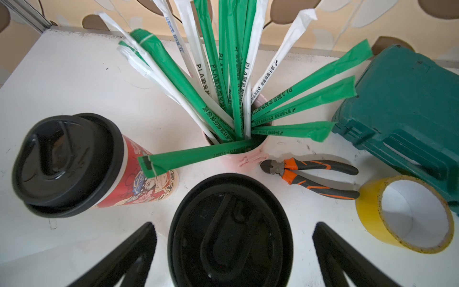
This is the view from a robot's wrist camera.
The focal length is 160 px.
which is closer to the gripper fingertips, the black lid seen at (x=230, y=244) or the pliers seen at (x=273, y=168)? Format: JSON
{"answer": "black lid"}
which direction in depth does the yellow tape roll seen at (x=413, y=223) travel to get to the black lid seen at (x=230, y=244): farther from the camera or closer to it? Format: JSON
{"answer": "closer"}
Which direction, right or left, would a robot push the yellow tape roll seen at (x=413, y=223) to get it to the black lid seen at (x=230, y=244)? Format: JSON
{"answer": "left"}
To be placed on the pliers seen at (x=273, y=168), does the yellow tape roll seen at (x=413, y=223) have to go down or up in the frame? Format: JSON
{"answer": "up"}
